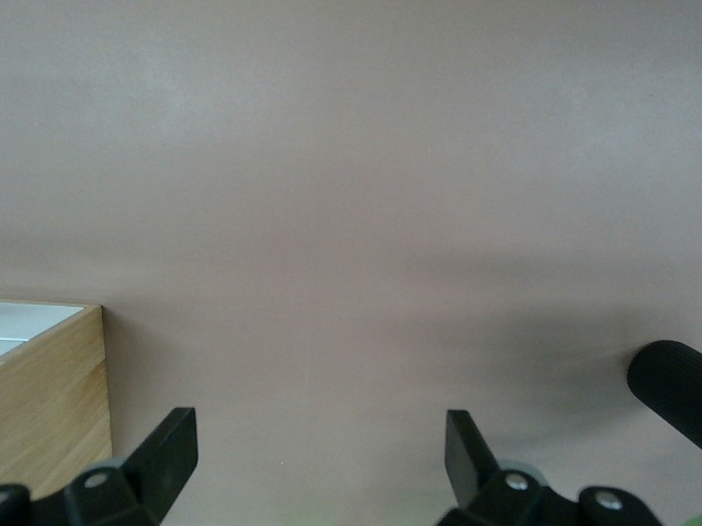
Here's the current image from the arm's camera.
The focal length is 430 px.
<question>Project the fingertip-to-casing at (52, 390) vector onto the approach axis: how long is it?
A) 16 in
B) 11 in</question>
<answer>B</answer>
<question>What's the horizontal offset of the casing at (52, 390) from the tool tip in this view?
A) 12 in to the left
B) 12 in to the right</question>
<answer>A</answer>
